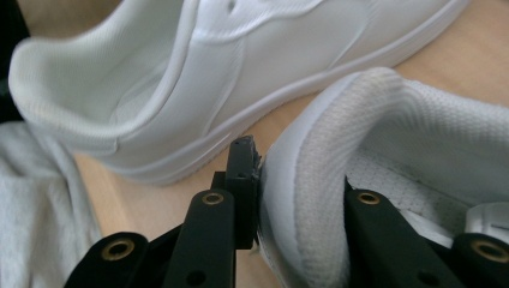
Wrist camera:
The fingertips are 62 millimetres off the table.
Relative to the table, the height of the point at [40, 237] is 20 millimetres.
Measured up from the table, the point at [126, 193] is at 0 millimetres.
